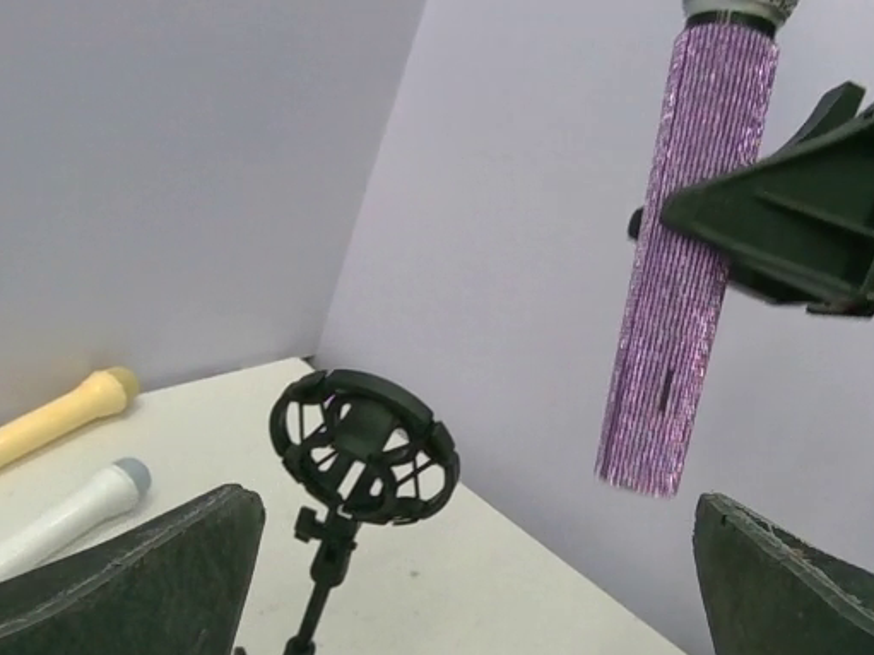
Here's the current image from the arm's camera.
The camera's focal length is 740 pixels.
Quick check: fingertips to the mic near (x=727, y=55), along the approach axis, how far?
197 millimetres.
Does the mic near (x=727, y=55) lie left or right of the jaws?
For the mic near (x=727, y=55), it's right.
